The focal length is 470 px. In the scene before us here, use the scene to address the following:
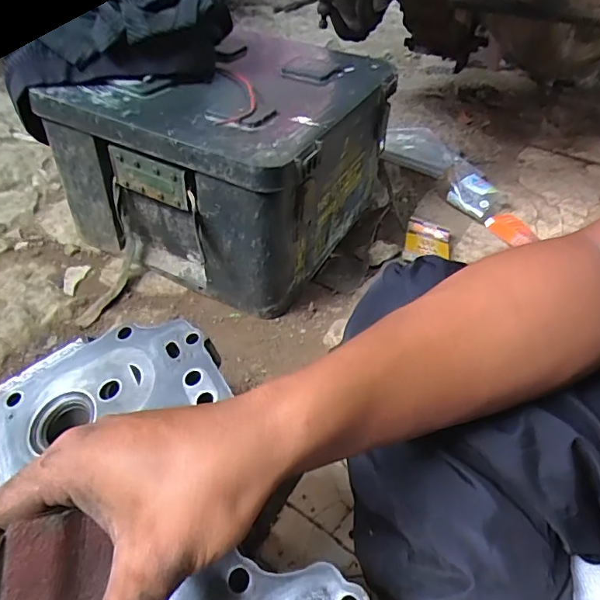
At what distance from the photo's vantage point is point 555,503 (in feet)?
0.89

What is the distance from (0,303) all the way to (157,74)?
1.123ft

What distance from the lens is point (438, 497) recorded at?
290mm

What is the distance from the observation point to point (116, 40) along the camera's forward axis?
0.55 m

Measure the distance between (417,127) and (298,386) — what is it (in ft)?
3.27

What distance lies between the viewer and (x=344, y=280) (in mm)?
692

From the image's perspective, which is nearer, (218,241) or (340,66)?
(218,241)

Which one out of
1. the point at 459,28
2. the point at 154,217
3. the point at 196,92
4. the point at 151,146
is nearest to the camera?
the point at 151,146

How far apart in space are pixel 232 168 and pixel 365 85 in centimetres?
26.2

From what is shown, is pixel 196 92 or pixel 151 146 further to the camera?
pixel 196 92

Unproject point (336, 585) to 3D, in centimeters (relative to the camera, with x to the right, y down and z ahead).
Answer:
(2.0, 15.3, 25.2)

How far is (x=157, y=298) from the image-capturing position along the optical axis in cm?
64.8

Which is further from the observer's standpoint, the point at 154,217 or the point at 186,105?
the point at 154,217

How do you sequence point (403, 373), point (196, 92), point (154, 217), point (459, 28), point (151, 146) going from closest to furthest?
point (403, 373)
point (151, 146)
point (196, 92)
point (154, 217)
point (459, 28)

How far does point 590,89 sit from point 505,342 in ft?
4.79

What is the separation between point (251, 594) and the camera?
0.26 meters

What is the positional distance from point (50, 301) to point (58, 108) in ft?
0.77

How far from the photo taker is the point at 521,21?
0.82 metres

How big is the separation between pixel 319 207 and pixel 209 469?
1.513 feet

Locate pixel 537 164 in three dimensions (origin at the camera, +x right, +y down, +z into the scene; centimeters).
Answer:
(51.9, -29.5, 103.5)

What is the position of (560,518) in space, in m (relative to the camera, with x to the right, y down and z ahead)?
(0.150, 0.126, 0.271)

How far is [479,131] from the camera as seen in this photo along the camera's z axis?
1117 mm

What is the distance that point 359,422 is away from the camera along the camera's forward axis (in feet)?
0.75
